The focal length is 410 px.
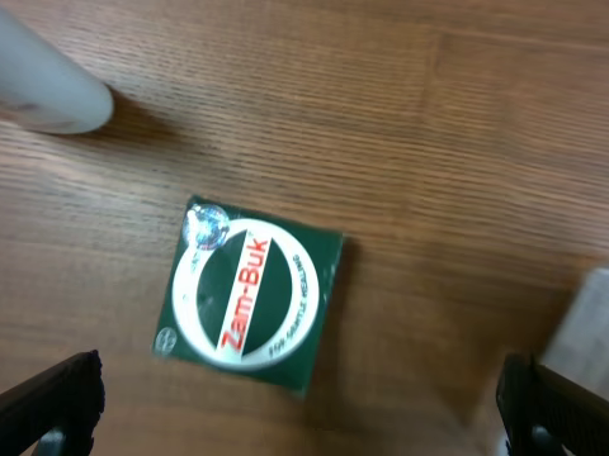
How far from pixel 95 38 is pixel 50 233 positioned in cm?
9.0

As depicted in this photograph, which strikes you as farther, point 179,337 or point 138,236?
point 138,236

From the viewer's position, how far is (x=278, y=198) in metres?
0.18

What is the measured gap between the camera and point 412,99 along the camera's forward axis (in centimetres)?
18.3

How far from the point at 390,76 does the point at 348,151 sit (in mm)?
39

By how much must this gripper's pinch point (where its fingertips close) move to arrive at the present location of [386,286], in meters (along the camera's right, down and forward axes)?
(0.037, -0.008, 0.087)

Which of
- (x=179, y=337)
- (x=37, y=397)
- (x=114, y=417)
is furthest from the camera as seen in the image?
(x=114, y=417)

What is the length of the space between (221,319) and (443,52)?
0.15 meters

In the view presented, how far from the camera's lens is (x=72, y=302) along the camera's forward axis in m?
0.18

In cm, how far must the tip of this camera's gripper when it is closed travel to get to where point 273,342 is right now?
6.1

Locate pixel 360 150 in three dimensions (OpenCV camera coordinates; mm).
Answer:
(25, -35, 183)

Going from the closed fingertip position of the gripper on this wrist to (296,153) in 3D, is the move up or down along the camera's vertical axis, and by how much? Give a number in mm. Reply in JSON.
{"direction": "up", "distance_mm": 67}

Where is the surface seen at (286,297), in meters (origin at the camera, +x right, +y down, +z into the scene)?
(-0.007, 0.026, 0.155)

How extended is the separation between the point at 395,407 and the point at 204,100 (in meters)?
0.16

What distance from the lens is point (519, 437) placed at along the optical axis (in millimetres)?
87

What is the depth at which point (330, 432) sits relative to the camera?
18.1 centimetres

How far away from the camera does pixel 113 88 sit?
18.3cm

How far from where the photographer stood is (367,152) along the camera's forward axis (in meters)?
0.18

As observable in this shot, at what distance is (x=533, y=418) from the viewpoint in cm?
8.2

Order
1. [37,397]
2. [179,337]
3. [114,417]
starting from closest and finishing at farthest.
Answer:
[37,397] → [179,337] → [114,417]

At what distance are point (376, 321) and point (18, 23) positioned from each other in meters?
0.17

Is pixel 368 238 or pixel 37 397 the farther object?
pixel 368 238

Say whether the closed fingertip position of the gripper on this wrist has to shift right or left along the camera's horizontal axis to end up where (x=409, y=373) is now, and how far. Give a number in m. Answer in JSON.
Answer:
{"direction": "right", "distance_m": 0.048}

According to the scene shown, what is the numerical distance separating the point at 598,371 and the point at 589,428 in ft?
0.34

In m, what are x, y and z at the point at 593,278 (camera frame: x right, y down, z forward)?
(0.127, 0.022, 0.179)

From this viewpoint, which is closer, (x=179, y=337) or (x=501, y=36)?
(x=179, y=337)

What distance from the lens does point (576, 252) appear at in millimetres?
183
